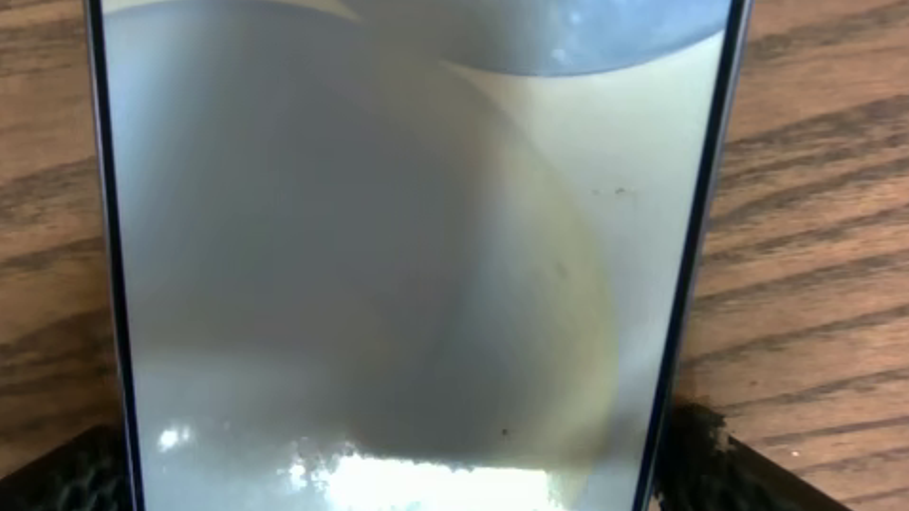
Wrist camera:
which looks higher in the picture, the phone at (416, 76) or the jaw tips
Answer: The phone at (416, 76).
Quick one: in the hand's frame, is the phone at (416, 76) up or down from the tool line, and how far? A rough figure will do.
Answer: Up by 0.06 m.
